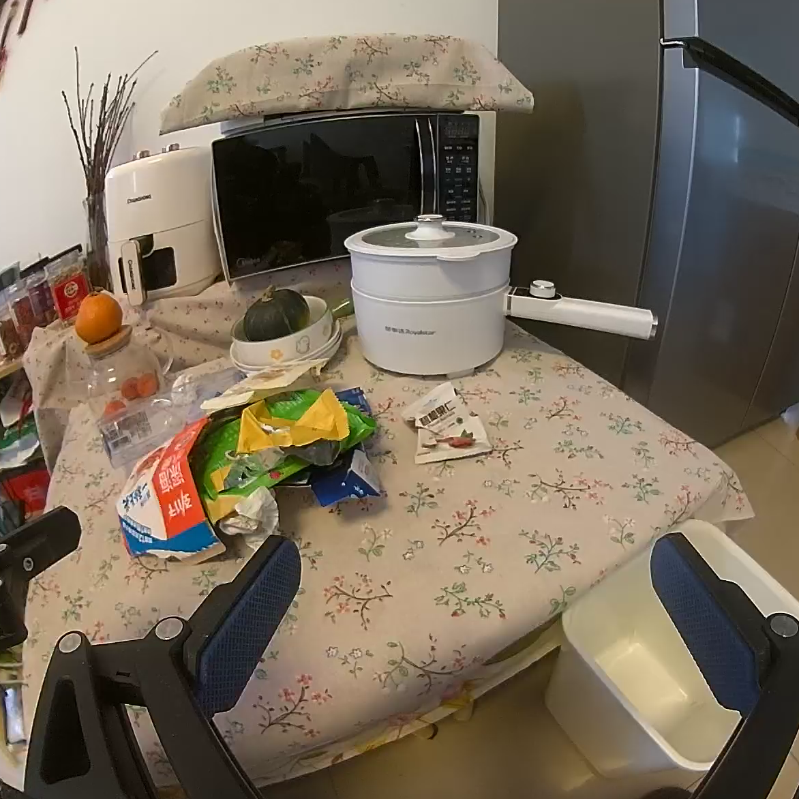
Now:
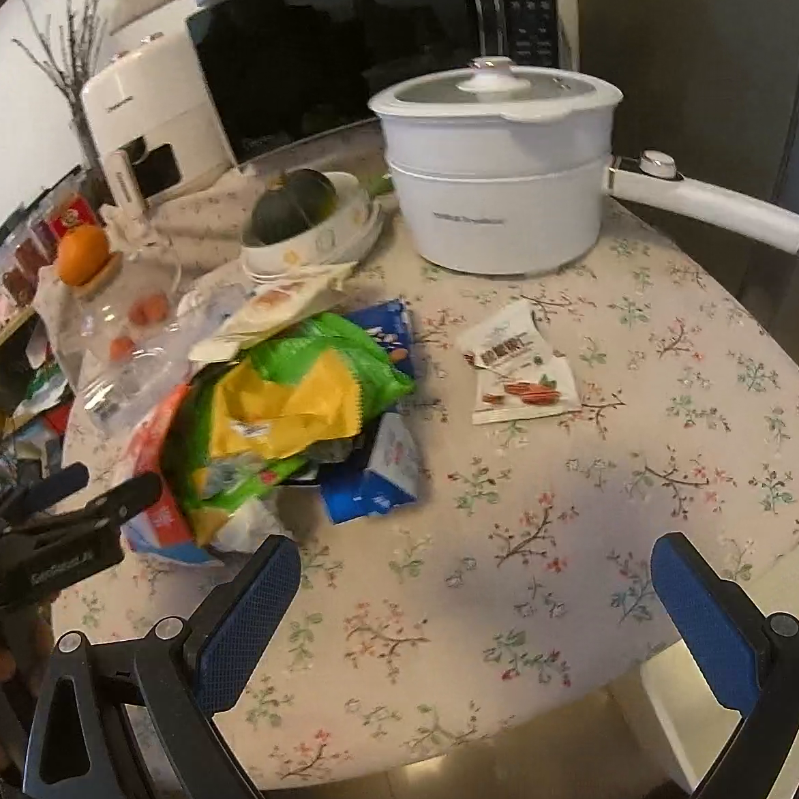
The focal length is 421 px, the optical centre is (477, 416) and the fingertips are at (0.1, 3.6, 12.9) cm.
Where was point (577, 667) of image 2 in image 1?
[508, 604]
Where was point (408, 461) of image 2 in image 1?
[372, 477]
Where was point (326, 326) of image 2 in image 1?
[309, 397]
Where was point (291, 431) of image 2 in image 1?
[305, 432]
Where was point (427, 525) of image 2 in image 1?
[386, 523]
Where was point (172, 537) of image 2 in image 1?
[183, 524]
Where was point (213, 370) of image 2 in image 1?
[224, 415]
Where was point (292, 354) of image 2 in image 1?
[288, 407]
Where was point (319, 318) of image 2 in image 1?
[302, 391]
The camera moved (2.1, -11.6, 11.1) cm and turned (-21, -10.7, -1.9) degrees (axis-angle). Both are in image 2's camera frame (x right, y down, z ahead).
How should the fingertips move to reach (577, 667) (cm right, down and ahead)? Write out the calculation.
In image 1: (508, 604)
Lens distortion: too large to triangulate
Estimated depth ≈ 20.8 cm
Right of the camera ≈ 5.8 cm
Down from the camera ≈ 14.5 cm
From the fingertips = (right, down, depth) − fingertips = (5.8, 14.5, 20.8) − (0.1, 3.6, 12.9) = (5.7, 10.9, 7.9) cm
If I closed now, would that point be between the fingertips? no
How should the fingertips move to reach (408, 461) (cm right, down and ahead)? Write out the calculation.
In image 1: (372, 477)
Lens distortion: small
Without the rotation = (372, 477) rotated by (21, 10.7, 1.9) degrees = (453, 319)
Parallax in y = 319 − 461 = -142 px
Pixels from centre = 319 − 416 = -97 px
Depth = (focal length × move down − pixels from centre × move ahead) ÷ parallax = (421 × (-11.6) − (-97) × 11.1) ÷ (-142) = (-4883.6 − (-1076.7)) ÷ (-142) = -3806.9 ÷ (-142) = 26.8 cm
Right of the camera = (x − centre x) × depth ÷ focal length = (408 − 477) × 26.8 ÷ 421 = -4.4 cm
Down from the camera = (y − centre y) × depth ÷ focal length = (461 − 416) × 26.8 ÷ 421 = 2.9 cm
From the fingertips = (right, down, depth) − fingertips = (-4.4, 2.9, 26.8) − (0.1, 3.6, 12.9) = (-4.5, -0.7, 13.9) cm
If I closed now, would that point be between the fingertips? no
